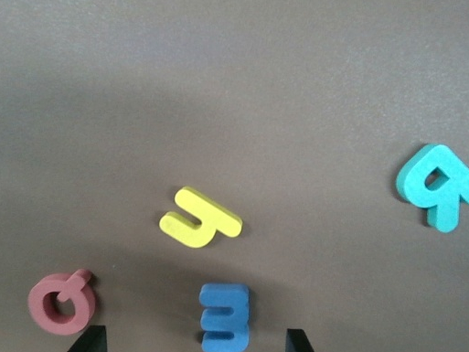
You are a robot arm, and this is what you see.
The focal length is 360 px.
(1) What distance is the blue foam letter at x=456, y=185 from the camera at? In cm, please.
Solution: Depth: 14.8 cm.
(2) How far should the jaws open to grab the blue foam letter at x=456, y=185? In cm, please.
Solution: Around 2.9 cm, I'd say.
